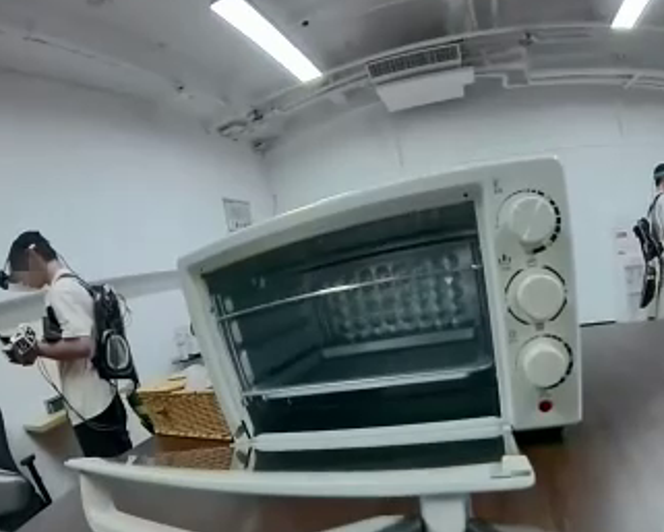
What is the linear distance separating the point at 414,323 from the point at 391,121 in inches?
152.03

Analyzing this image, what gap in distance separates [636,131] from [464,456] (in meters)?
4.235

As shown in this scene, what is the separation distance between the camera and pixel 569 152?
9.398 feet

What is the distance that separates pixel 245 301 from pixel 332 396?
176 millimetres

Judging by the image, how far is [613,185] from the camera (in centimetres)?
261.3

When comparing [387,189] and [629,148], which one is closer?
[387,189]

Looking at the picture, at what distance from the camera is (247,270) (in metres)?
0.416

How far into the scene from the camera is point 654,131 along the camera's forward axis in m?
2.375

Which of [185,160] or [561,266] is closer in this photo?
[561,266]

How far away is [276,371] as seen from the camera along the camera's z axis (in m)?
0.452

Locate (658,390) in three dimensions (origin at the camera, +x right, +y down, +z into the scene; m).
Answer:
(0.401, 0.130, 0.228)

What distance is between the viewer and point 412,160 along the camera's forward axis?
3739mm

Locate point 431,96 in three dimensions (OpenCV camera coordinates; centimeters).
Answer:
(95.6, -192.8, 338.2)

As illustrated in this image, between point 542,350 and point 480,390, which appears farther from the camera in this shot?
point 480,390

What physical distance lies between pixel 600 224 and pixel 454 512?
3.857 m

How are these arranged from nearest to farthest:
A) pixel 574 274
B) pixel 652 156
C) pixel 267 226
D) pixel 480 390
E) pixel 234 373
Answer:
pixel 574 274, pixel 480 390, pixel 267 226, pixel 234 373, pixel 652 156

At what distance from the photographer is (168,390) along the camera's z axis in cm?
55.4

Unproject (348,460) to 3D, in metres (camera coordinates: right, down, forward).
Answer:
(0.007, 0.208, 0.304)

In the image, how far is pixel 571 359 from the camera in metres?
0.206

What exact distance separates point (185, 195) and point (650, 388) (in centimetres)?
381.0

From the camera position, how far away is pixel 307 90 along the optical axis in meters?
3.604

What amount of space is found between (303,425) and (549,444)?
29.2cm

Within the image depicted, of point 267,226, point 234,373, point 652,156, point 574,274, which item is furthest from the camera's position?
point 652,156
